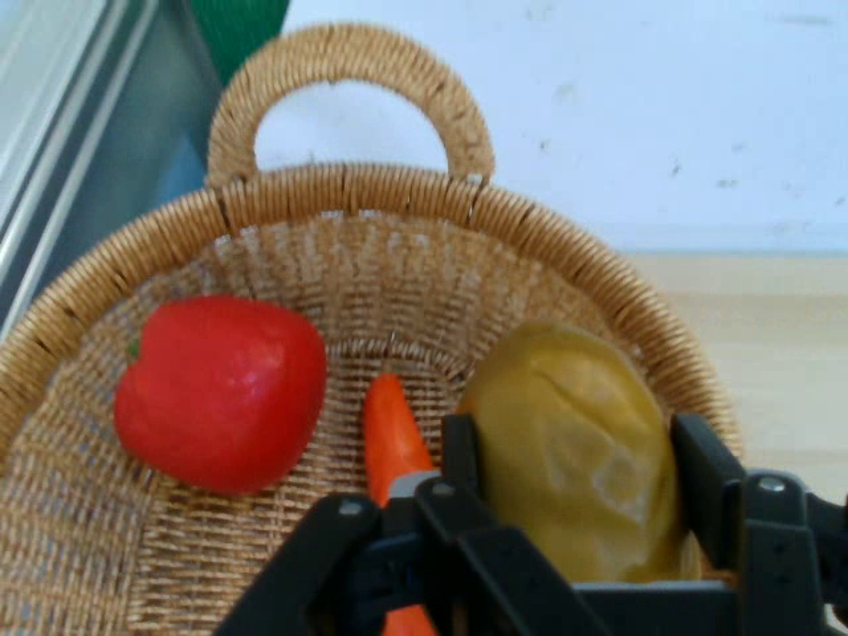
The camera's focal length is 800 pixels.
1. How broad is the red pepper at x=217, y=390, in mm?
70 mm
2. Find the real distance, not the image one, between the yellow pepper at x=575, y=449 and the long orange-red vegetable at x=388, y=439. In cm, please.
14.6 cm
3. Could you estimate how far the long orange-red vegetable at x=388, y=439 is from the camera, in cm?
30.4 cm
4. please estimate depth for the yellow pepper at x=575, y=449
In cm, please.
16.7 cm
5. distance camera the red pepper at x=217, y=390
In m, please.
0.278 m
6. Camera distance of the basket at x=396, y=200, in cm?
31.8 cm
